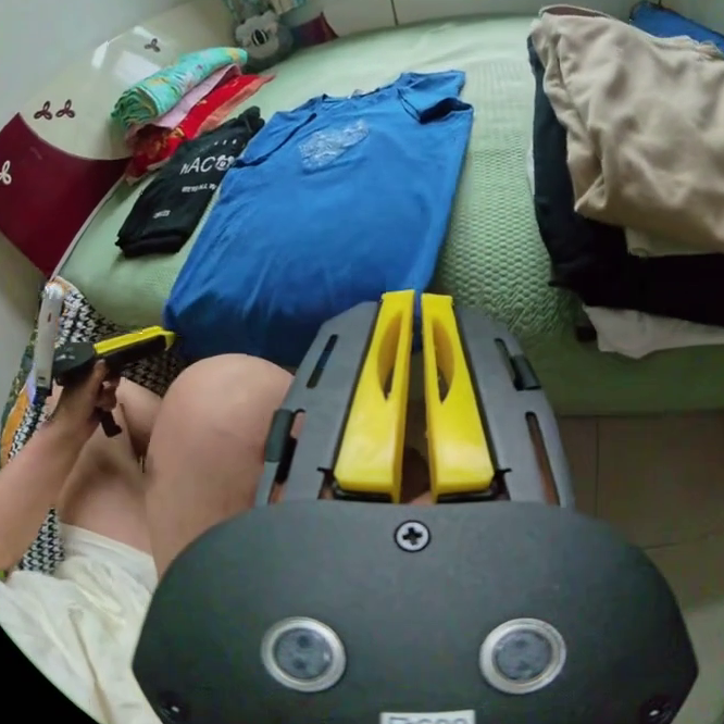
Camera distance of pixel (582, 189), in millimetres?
I'd estimate 150 millimetres.

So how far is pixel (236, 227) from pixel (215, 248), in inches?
My estimate is 2.0 inches.

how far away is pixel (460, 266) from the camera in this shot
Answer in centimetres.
28.4 centimetres, roughly.

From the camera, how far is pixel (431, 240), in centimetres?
Around 29.9 centimetres.

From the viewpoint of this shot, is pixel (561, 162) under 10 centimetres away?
Nope.

